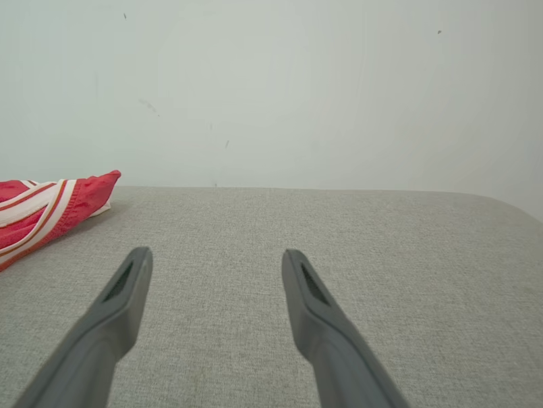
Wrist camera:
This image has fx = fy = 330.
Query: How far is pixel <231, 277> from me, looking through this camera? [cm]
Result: about 27.1cm
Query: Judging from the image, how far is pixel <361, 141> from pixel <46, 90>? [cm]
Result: about 64.9cm
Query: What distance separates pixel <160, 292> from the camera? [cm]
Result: about 25.1cm
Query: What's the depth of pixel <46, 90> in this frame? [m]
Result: about 0.626m
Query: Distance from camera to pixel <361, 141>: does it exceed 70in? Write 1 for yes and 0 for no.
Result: 0
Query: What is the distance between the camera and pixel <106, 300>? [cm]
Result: about 8.1cm
